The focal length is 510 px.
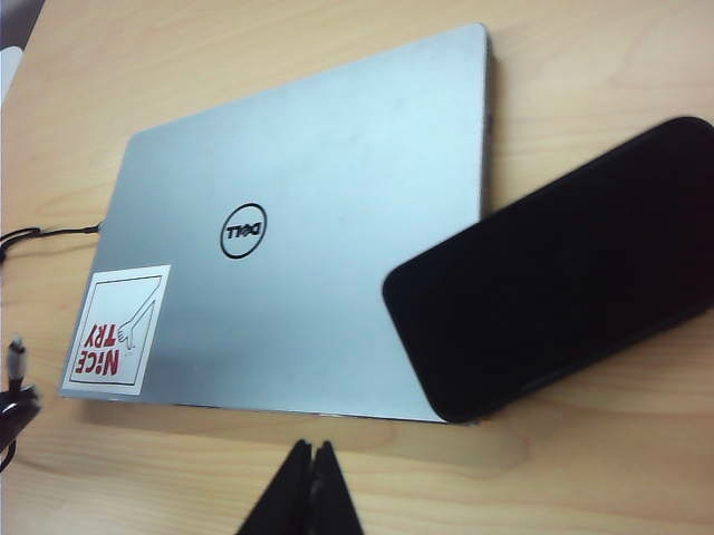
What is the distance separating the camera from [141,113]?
50.2cm

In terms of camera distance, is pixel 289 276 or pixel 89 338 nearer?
pixel 289 276

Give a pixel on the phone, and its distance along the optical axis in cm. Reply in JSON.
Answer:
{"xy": [563, 269], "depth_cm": 22.3}

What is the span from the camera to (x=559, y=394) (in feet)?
0.746

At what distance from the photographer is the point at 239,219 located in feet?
1.127

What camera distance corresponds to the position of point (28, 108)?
650mm

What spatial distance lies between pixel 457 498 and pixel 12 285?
491mm

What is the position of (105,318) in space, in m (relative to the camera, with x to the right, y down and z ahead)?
(-0.192, 0.039, 0.379)

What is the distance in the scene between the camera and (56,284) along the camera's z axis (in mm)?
470

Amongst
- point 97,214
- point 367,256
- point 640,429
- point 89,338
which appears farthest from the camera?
point 97,214

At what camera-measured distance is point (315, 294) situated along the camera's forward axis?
0.952 feet

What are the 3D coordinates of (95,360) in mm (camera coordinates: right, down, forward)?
(-193, 68, 368)

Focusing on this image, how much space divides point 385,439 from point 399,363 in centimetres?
4.3

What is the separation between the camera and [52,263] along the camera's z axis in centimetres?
48.5

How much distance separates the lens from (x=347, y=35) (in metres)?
0.387

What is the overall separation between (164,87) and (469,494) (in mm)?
454

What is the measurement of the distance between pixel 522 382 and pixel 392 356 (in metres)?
0.066

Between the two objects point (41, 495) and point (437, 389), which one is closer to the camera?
point (437, 389)
